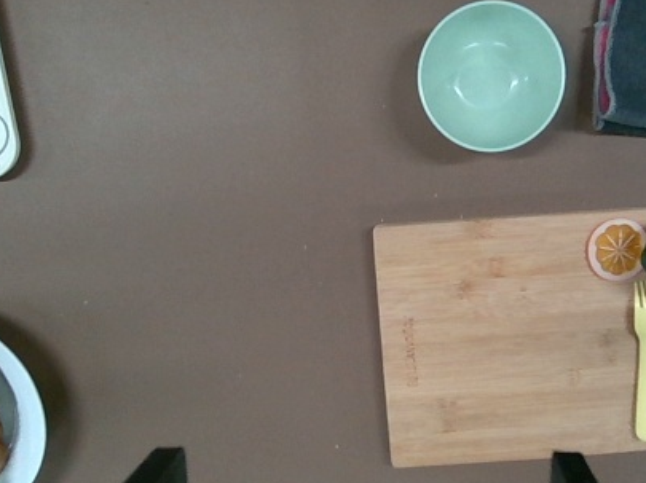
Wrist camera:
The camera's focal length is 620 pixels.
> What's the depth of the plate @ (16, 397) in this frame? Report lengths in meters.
0.568 m.
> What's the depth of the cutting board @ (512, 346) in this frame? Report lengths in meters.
0.580 m.
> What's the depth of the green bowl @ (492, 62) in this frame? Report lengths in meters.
0.534 m.
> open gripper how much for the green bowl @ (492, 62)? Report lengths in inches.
4.7 in.
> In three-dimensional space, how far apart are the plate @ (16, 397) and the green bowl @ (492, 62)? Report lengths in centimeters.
53.1 cm.
